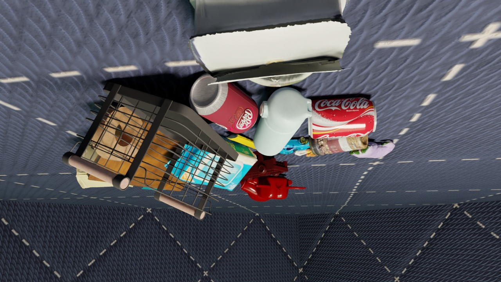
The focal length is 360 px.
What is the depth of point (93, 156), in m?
0.781
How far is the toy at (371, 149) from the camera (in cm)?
84.8
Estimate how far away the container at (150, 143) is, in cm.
57.0
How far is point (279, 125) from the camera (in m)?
0.592
